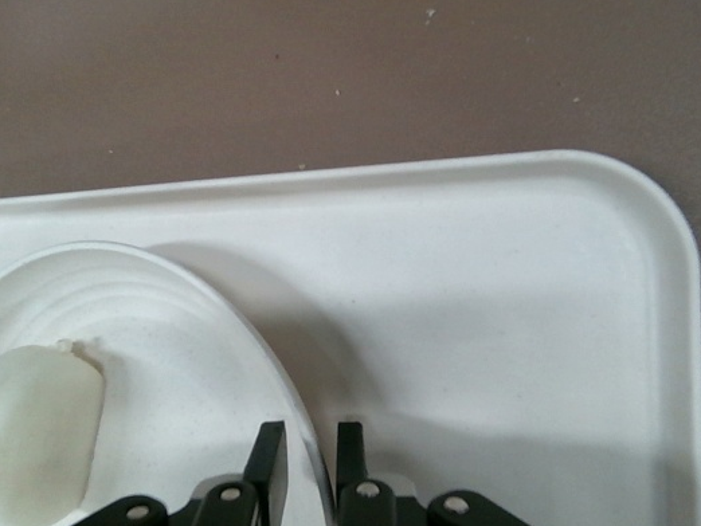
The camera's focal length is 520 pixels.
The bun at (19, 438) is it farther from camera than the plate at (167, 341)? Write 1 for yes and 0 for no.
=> 0
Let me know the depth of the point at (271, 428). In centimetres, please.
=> 15.4 centimetres.
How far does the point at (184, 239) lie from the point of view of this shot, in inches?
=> Its depth is about 7.8 inches.
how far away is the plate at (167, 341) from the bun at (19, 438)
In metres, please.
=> I'd say 0.052 metres.
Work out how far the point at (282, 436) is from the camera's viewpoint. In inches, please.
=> I'd estimate 6.0 inches.
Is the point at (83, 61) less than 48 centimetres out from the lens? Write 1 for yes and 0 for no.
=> 1
